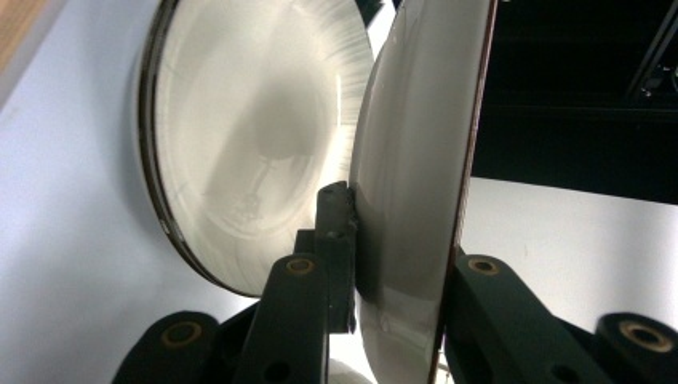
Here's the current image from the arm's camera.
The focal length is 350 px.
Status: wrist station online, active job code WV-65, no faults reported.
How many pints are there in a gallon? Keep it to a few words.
Eight pints
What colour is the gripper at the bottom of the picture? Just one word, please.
Black
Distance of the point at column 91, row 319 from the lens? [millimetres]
141
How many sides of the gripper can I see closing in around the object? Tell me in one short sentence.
You can see two sides of the gripper.
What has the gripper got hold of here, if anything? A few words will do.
A white dish with a brown rim
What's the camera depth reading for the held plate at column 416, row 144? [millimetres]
69
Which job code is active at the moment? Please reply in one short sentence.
The active job code is WV-65.
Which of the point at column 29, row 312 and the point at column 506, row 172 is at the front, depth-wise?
point at column 29, row 312
